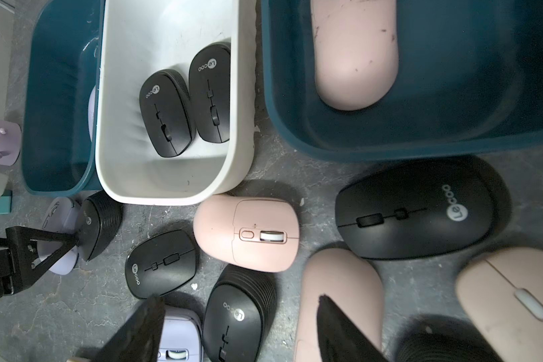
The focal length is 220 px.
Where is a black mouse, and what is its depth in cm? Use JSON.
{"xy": [234, 327], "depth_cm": 18.9}
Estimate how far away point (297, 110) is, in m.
0.195
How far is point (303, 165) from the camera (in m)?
0.204
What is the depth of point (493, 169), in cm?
13.9
